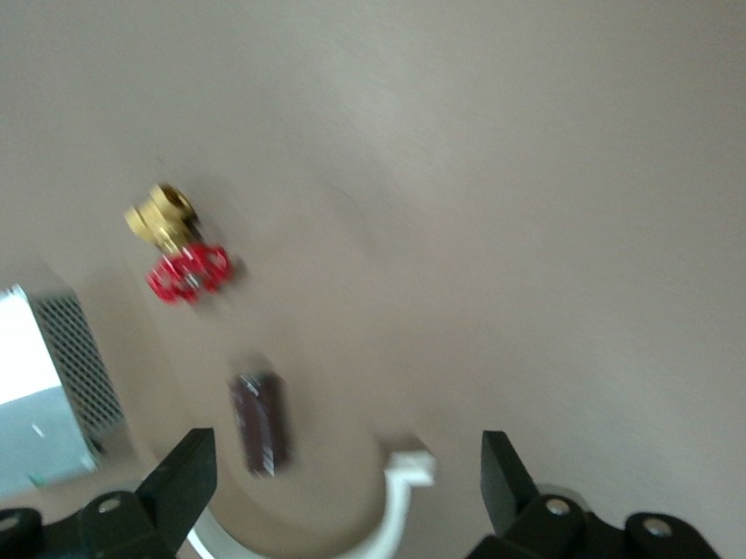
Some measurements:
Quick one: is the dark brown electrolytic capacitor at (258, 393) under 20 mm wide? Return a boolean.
False
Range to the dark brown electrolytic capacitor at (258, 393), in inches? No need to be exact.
Maybe 12 in.
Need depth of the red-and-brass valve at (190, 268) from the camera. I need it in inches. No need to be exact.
It's roughly 11 in from the lens.
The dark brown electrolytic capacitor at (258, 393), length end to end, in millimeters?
I'd guess 68 mm.
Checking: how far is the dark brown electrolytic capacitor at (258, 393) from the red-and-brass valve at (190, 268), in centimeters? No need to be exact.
Straight line: 9 cm.
